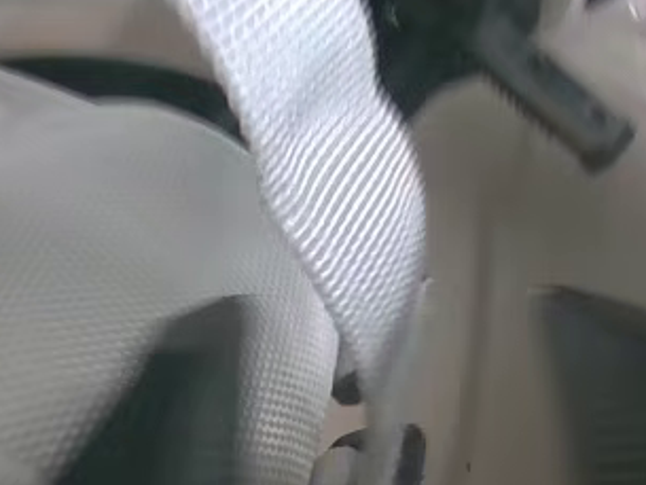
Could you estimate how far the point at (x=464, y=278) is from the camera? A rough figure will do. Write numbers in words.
twenty-five centimetres
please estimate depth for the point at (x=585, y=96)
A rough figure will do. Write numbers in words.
nineteen centimetres
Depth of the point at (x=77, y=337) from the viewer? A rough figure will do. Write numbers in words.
nine centimetres
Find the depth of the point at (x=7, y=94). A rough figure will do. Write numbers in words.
fourteen centimetres
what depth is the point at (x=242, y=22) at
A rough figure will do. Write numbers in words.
eight centimetres
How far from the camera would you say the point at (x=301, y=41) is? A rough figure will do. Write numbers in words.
nine centimetres
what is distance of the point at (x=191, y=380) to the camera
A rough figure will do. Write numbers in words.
seven centimetres
